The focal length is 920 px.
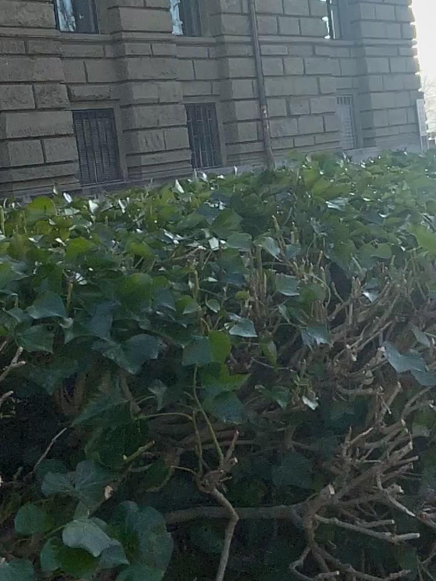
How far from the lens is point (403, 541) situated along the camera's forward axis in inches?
56.2

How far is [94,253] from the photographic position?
1.15 meters

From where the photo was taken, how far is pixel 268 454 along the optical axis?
1.45 m

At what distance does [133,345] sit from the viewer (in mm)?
1042

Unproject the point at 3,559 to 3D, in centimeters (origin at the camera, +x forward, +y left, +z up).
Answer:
(96, 21, -26)

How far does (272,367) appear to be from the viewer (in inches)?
49.7

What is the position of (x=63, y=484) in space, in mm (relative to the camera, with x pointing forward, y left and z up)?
(914, 147, -184)

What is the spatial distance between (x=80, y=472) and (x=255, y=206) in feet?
2.34

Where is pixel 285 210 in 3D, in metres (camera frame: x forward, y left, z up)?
(1.54, -0.11, 0.13)

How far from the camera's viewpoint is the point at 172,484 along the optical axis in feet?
4.28

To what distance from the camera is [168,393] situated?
1092 millimetres

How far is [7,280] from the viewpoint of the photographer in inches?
41.2

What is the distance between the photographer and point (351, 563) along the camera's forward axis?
56.9 inches
